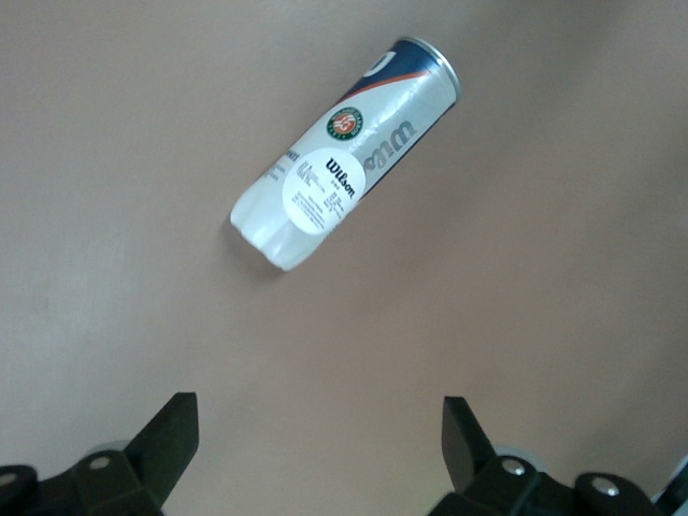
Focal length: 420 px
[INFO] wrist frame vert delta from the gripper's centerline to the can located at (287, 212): 0.087 metres up
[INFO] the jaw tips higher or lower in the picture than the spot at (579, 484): higher
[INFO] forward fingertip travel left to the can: 0.167 metres
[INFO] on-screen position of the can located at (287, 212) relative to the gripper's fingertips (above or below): above
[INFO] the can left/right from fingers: 0.036 metres to the left
